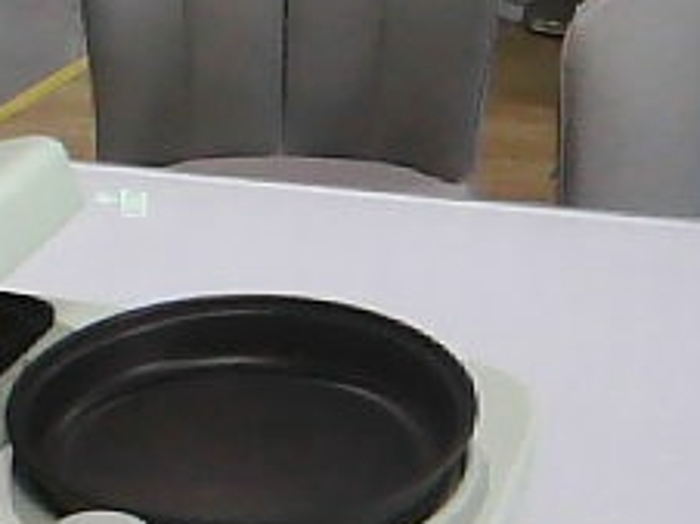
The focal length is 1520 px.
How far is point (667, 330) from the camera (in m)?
0.744
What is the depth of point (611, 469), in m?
0.629
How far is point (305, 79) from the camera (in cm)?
181.9
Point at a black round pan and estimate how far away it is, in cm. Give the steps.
Pixel: (277, 429)
Edges: (10, 430), (472, 430)
Apparent size = 472 − 10 = 462 px
Actual size ≈ 15.7 cm
Depth = focal length × actual size / apparent size = 1520 × 15.7 / 462 = 51.7 cm
